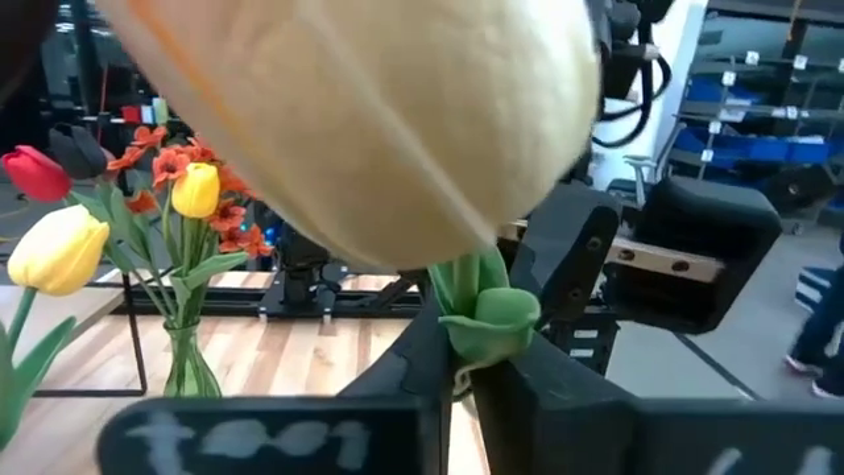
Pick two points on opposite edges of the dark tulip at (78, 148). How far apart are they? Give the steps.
Real size ~ 3.5 cm
Opposite edges: (60, 165), (93, 136)
Apparent size = sqrt((93 - 60)**2 + (165 - 136)**2) = 44 px
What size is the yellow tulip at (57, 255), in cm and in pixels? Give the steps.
Real size ~ 4.7 cm
Opposite edges: (38, 290), (85, 207)
Apparent size = sqrt((85 - 38)**2 + (290 - 207)**2) = 95 px
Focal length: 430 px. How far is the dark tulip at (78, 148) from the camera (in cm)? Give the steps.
Depth = focal length * real size / apparent size = 430 * 3.5 / 44 = 34.2 cm
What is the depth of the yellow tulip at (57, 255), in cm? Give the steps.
Depth = focal length * real size / apparent size = 430 * 4.7 / 95 = 21.3 cm
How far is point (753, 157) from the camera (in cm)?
436.1
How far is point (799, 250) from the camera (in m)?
4.215
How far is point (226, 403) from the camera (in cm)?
3.7
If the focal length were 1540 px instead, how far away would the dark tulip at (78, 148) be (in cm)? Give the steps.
Depth = focal length * real size / apparent size = 1540 * 3.5 / 44 = 122.5 cm
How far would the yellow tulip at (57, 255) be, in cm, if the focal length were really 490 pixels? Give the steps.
Depth = focal length * real size / apparent size = 490 * 4.7 / 95 = 24.2 cm
